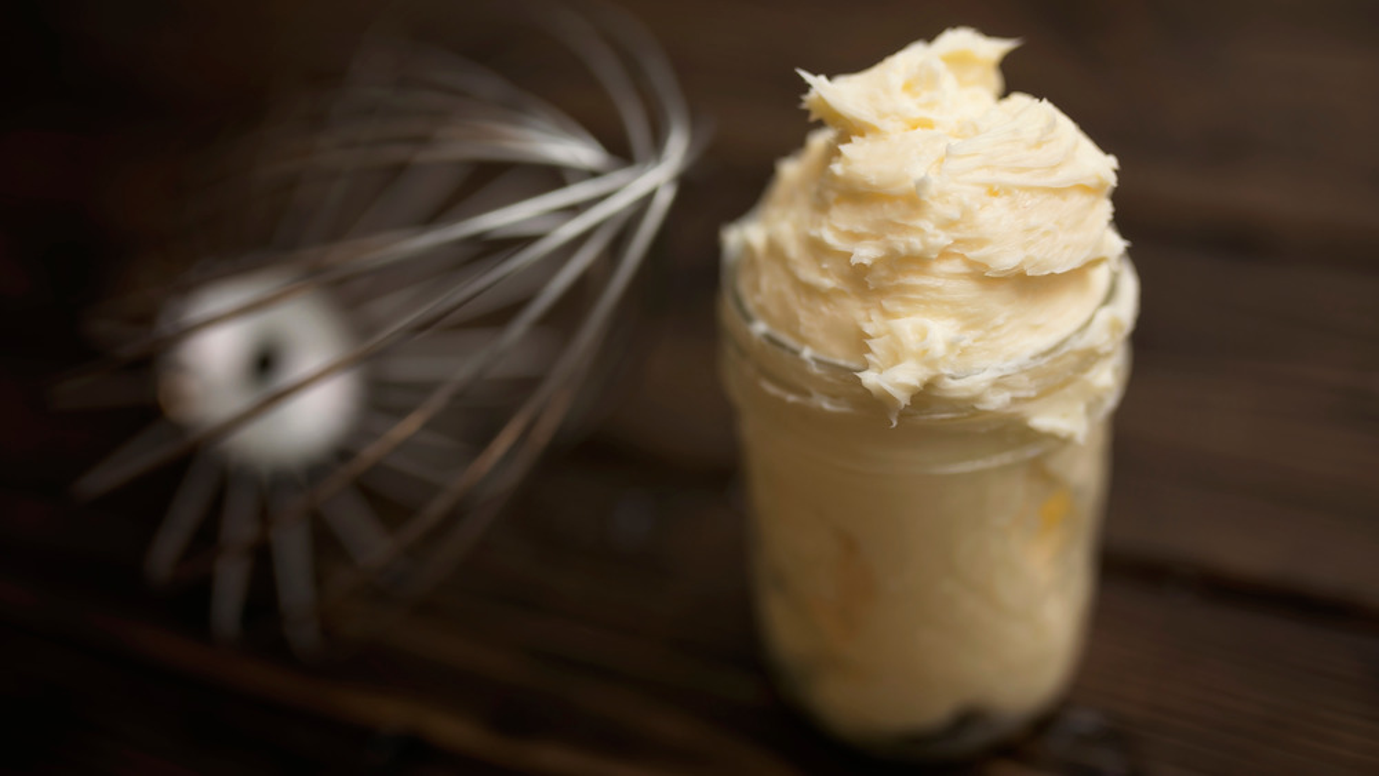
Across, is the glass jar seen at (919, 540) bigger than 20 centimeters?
no
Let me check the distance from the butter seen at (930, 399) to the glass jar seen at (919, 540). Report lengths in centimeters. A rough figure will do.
4 centimeters
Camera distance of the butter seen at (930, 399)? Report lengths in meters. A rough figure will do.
0.27 meters
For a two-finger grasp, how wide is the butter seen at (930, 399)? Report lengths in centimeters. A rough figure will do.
7 centimeters
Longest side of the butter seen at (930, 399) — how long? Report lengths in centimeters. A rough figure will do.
12 centimeters
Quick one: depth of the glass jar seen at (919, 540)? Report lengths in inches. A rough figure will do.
12 inches
